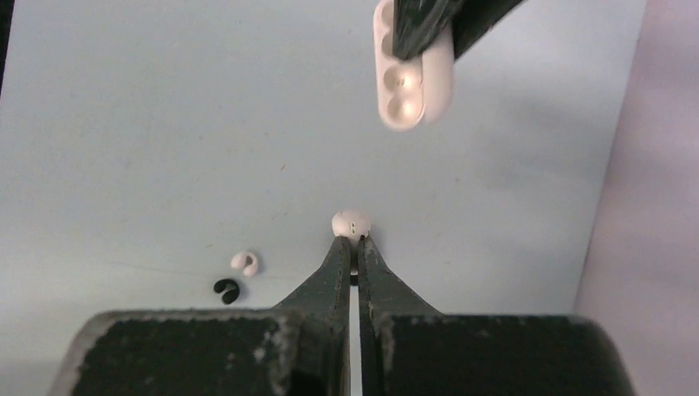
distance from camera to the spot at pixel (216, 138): 14.6 in
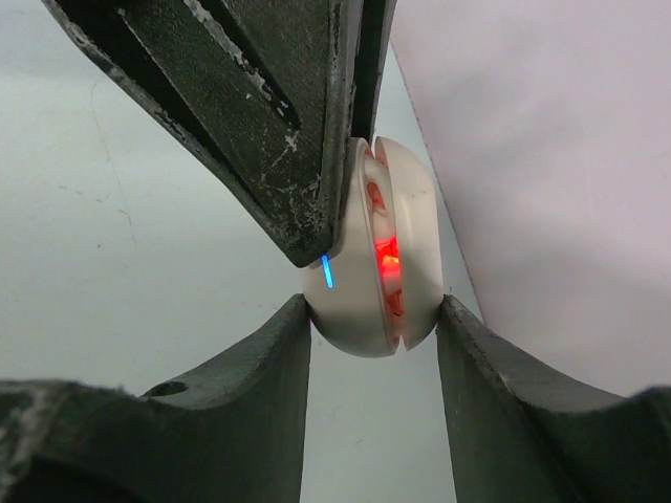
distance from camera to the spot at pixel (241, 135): 4.2 in
